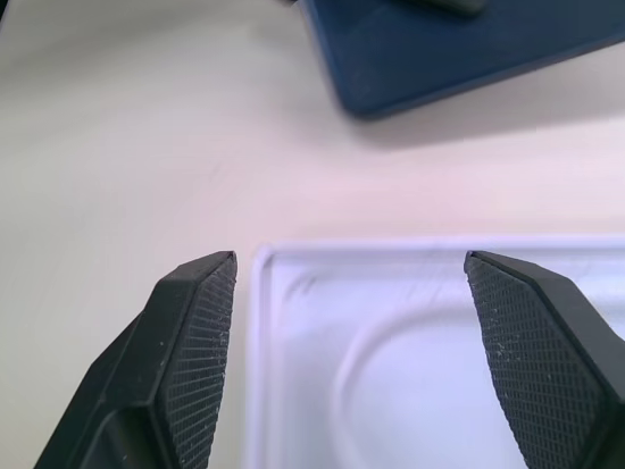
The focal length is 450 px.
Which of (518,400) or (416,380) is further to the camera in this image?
(416,380)

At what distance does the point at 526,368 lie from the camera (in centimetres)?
7.4

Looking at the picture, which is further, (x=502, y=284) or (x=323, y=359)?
(x=323, y=359)

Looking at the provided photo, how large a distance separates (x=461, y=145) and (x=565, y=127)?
4.4 centimetres

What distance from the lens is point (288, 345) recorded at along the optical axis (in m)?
0.140

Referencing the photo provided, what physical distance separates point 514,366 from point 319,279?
0.263 feet

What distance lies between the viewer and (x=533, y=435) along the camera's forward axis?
0.234 ft

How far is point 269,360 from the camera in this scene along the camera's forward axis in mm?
137

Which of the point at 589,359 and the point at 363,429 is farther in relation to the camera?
the point at 363,429

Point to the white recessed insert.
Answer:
(432, 362)

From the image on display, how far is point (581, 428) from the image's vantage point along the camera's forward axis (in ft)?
0.200

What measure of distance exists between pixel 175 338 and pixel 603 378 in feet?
0.194

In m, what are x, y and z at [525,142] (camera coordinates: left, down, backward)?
(-0.085, -0.037, -0.177)

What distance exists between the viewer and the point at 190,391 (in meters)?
0.068

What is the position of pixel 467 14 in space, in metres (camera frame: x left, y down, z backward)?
(-0.059, -0.083, -0.168)

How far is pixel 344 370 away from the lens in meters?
0.135

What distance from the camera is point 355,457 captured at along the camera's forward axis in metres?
0.122

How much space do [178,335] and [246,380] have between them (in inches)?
2.90
